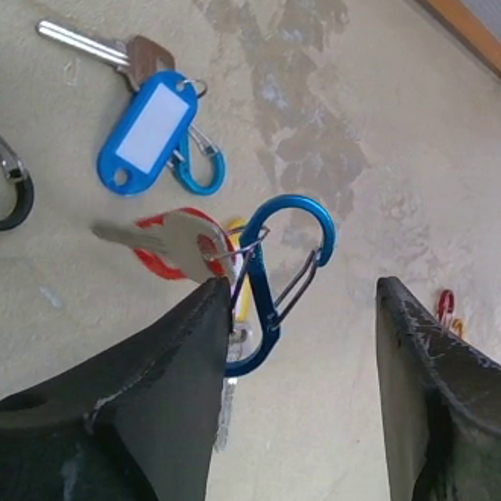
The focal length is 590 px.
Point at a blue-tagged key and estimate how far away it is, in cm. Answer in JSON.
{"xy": [140, 144], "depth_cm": 20.6}
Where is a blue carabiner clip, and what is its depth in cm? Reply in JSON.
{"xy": [181, 164], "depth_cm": 22.4}
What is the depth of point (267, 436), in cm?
27.2
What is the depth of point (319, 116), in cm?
31.5
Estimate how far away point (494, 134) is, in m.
0.557
